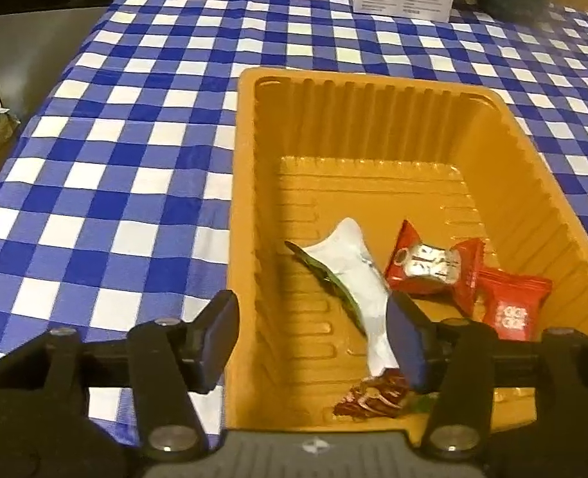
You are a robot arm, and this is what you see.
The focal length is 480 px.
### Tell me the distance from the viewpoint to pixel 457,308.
I'd say 11.4 in.

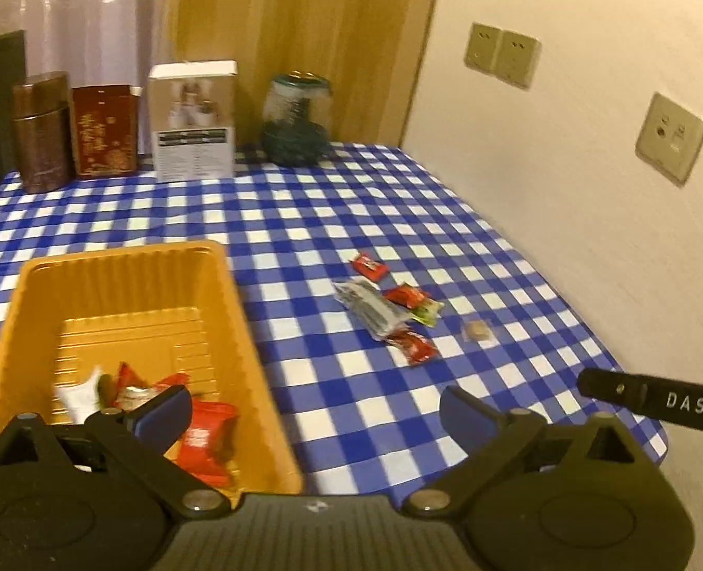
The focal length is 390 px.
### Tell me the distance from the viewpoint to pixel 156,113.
I'd say 19.5 in.

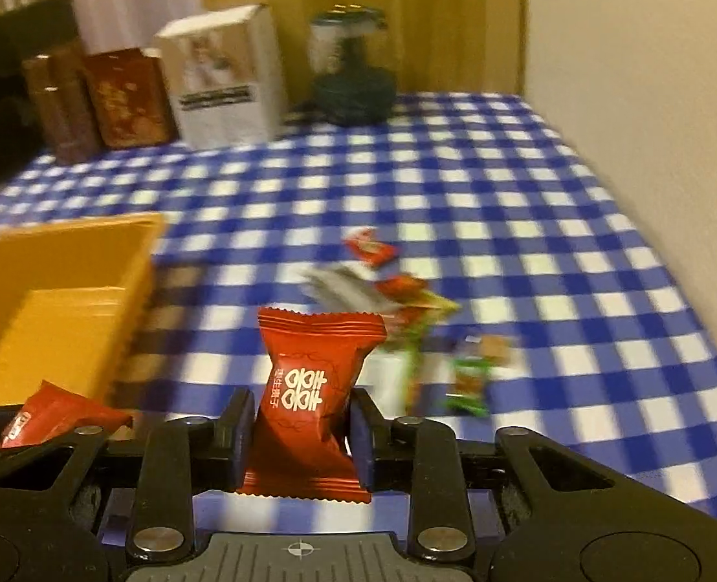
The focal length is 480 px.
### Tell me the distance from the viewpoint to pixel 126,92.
I'd say 24.4 in.

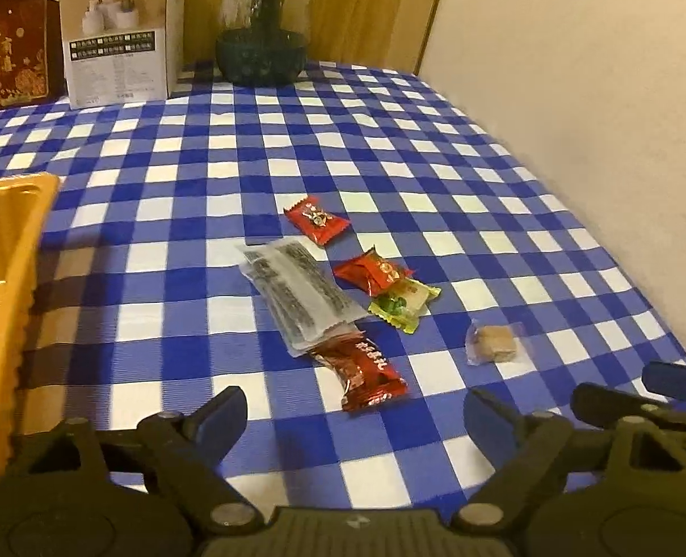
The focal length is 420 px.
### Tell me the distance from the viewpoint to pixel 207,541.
I'd say 2.1 in.

